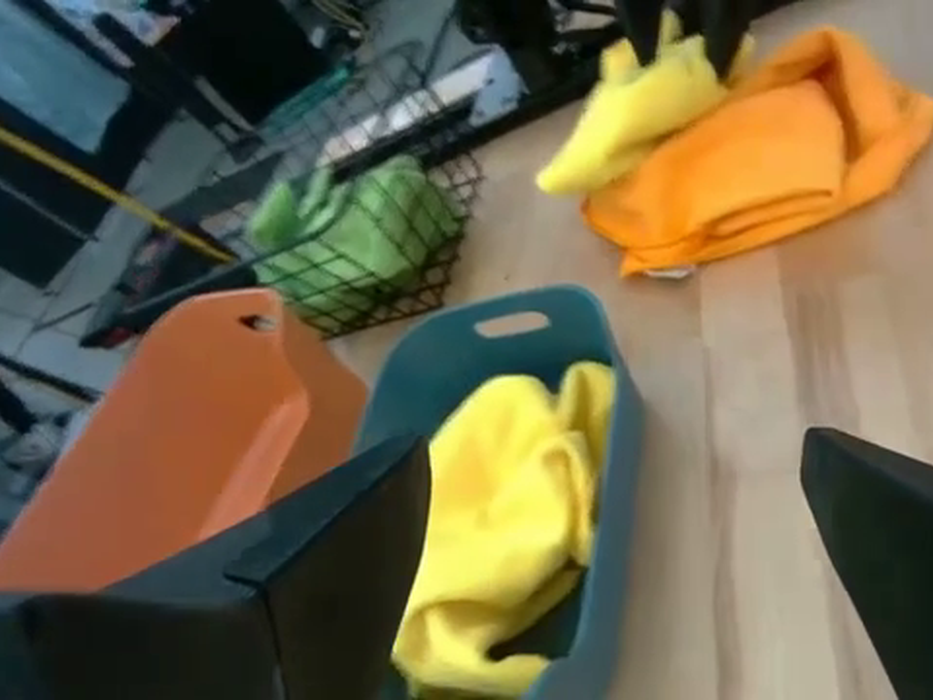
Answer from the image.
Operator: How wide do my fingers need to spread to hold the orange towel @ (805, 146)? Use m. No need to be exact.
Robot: 0.09 m.
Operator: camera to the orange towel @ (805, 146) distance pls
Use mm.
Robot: 359 mm.
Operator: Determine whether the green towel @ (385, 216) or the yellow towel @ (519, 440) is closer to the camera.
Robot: The yellow towel.
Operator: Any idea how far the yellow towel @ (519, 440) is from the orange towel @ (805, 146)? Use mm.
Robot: 232 mm.
